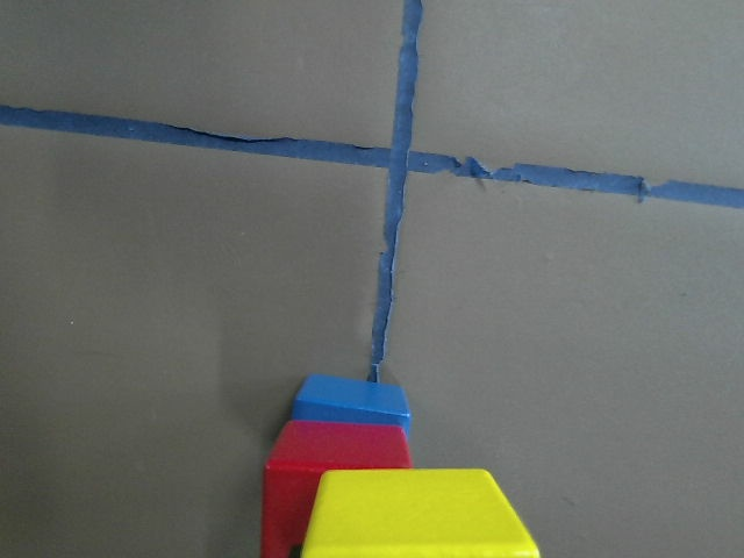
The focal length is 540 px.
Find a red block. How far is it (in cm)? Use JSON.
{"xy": [310, 448], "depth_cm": 19.3}
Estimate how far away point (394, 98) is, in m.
0.271
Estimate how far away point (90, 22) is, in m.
0.267
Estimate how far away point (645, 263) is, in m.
0.277
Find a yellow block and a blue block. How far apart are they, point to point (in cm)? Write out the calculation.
Yellow block: at (384, 512), depth ~ 14.0 cm
Blue block: at (327, 398), depth ~ 23.4 cm
Offset across the image ~ 2.5 cm
Depth offset = 23.4 - 14.0 = 9.4 cm
Straight-line distance = sqrt(offset across the image**2 + depth offset**2) = sqrt(2.5**2 + 9.4**2) = 9.7 cm
